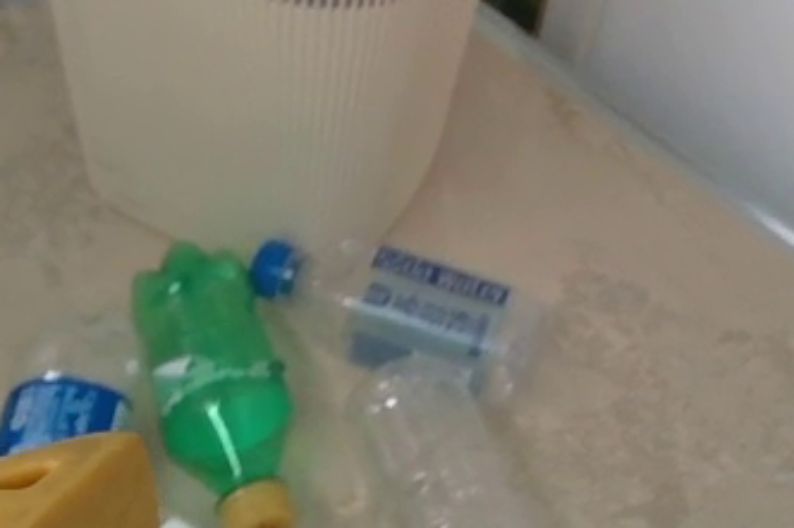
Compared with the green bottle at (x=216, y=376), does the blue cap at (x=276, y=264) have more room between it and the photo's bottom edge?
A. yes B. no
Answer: A.
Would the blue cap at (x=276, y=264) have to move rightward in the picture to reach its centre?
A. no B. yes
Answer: B.
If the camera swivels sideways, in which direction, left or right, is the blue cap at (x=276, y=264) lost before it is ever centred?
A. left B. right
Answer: B.
